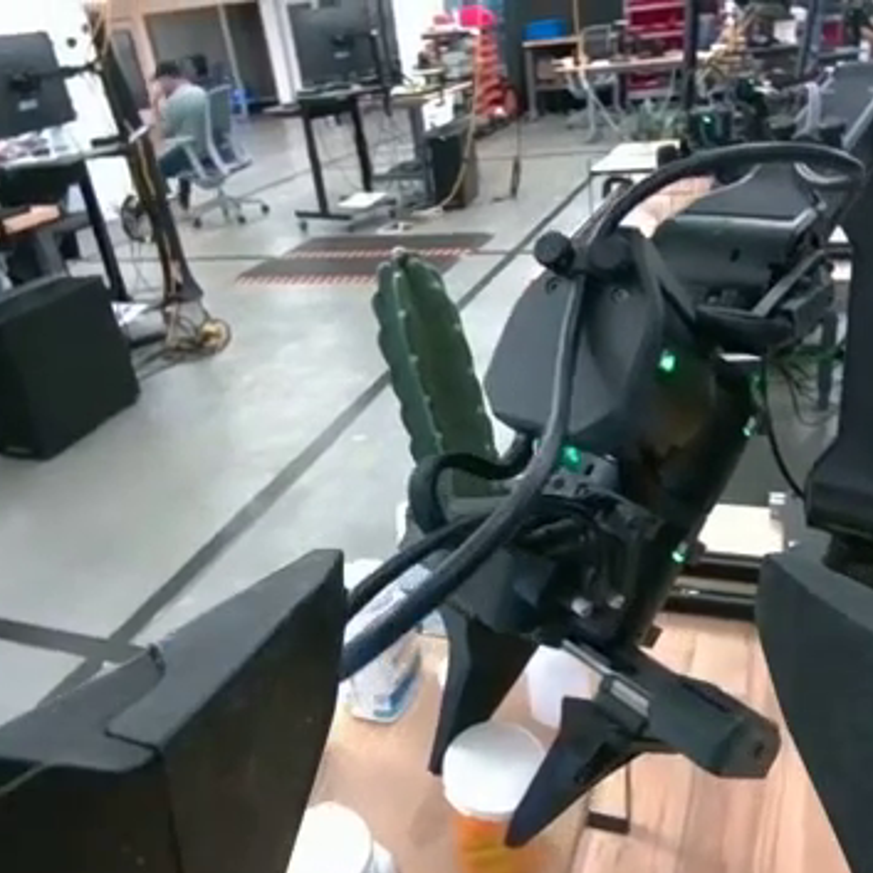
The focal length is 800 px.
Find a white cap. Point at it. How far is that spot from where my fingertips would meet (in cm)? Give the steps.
Where the fingertips would meet: at (571, 592), depth ≈ 11.0 cm
White cap: at (495, 753), depth ≈ 35.3 cm
Ahead = object depth - fingertip depth = 35.3 - 11.0 = 24.3 cm
Right of the fingertips ≈ -1.1 cm
Down from the fingertips ≈ 11.4 cm
Straight-line distance = √(ahead² + right² + down²) = √(24.3² + (-1.1)² + 11.4²) = 26.9 cm
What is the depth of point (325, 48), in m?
5.514
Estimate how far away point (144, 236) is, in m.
4.743
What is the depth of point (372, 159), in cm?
627.4
